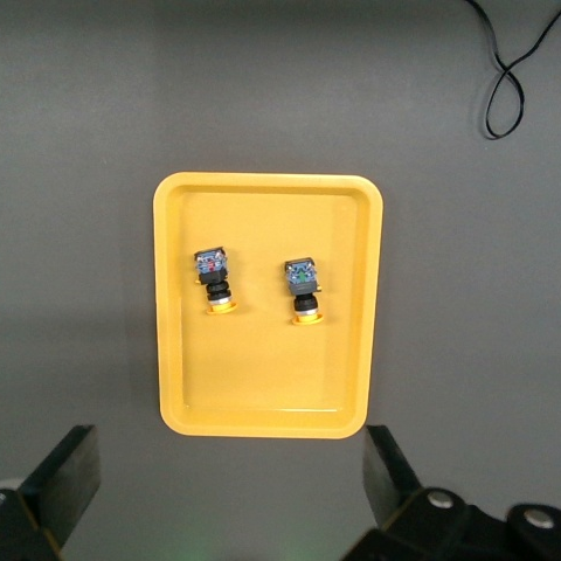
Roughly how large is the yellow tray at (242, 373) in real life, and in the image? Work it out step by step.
Physical span ≈ 33.6 cm
Edges: (264, 436), (268, 174)
Span in the image = √((268 − 264)² + (436 − 174)²) = 262 px
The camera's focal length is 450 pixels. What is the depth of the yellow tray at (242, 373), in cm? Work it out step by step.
Distance = focal length × physical span / span in the image = 450 × 33.6 / 262 = 57.7 cm
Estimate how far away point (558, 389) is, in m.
0.59
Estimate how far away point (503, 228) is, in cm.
54.9
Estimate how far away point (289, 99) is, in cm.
52.3
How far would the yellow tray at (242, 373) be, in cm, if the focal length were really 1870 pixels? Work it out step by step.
Distance = focal length × physical span / span in the image = 1870 × 33.6 / 262 = 239.8 cm
